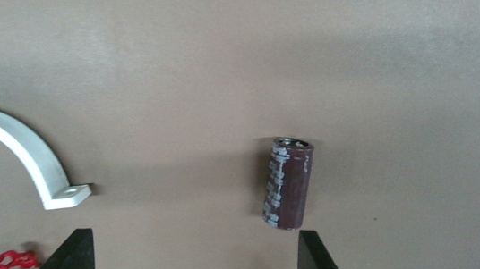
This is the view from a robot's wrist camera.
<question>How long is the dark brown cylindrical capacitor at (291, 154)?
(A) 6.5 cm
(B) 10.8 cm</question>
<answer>(A)</answer>
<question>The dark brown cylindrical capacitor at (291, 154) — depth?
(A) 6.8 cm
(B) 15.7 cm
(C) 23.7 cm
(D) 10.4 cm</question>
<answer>(C)</answer>
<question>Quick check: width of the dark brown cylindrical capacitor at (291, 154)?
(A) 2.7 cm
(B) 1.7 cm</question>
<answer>(A)</answer>
